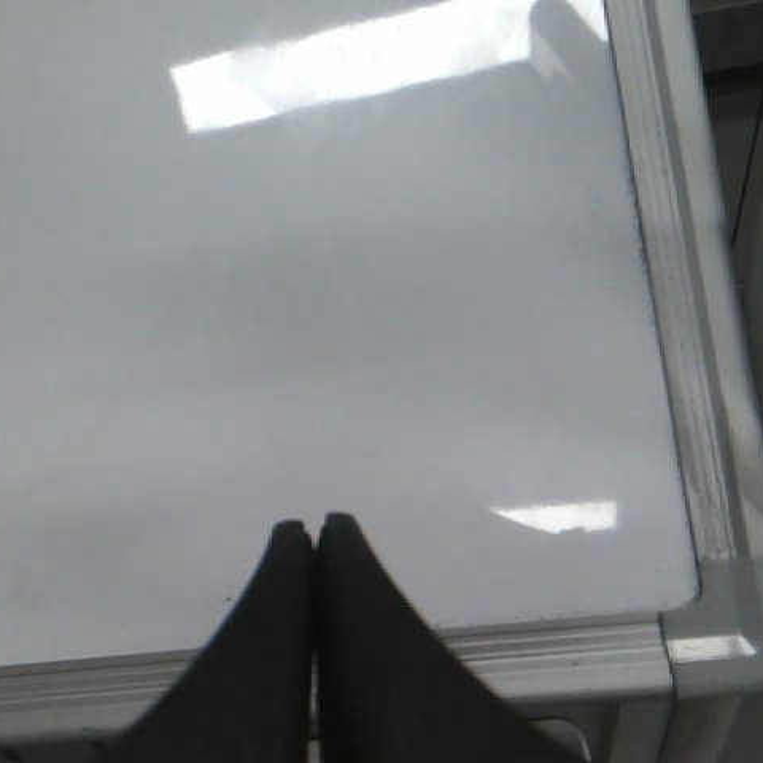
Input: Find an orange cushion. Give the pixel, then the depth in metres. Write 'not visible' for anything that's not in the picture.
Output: not visible
